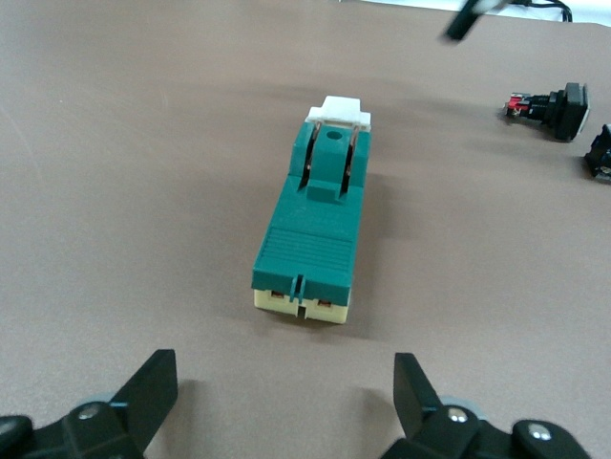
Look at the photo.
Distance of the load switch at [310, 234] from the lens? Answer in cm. 17.5
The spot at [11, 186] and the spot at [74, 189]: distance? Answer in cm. 3.8
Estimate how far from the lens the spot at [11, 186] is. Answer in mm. 229
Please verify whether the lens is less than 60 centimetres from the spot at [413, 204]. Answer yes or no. yes
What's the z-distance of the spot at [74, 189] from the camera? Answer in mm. 231
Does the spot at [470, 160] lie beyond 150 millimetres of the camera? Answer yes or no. yes
